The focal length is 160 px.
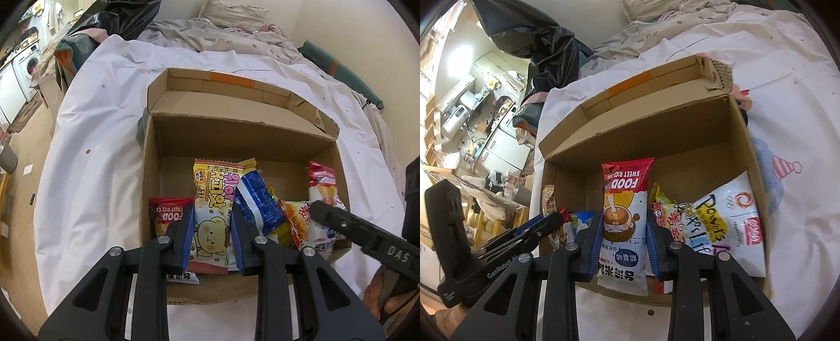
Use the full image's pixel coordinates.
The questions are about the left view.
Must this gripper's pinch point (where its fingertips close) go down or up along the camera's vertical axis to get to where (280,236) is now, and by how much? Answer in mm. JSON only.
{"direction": "down", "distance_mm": 59}

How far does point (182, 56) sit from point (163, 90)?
446 millimetres

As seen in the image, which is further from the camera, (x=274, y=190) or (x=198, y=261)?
(x=274, y=190)

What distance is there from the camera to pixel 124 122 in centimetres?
30.3

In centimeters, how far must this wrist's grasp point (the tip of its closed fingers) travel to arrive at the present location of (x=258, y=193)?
8.2

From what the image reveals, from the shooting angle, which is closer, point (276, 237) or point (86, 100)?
point (276, 237)

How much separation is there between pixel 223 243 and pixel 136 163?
215 mm

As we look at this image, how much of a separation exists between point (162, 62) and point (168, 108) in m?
0.447

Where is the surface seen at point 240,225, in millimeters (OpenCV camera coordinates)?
(18, 35, 92)

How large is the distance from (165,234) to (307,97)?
644mm

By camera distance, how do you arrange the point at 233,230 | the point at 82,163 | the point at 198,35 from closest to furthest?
1. the point at 233,230
2. the point at 82,163
3. the point at 198,35

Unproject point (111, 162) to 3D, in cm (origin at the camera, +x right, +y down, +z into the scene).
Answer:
(-17.6, -1.1, 24.7)

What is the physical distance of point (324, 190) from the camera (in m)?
0.128

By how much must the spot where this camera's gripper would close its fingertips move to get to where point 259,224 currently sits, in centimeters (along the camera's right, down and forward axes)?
(5.8, 3.2, 4.7)

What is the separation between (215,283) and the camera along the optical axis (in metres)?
0.145

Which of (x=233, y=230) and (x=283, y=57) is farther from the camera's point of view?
(x=283, y=57)

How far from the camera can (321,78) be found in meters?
0.634

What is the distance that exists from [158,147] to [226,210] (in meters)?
0.142

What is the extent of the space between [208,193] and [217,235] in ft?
0.104

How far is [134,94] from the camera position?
0.349 metres

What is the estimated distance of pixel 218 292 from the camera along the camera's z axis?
124 mm

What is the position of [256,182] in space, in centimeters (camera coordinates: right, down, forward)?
(5.7, 1.8, 19.5)

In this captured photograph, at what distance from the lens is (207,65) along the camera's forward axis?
54.2 cm

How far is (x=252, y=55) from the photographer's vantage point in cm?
63.5

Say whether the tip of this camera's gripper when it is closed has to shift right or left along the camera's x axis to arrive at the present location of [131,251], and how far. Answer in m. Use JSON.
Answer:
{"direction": "left", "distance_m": 0.041}

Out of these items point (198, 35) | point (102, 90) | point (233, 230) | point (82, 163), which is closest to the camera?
point (233, 230)

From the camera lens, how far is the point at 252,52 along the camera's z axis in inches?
24.81
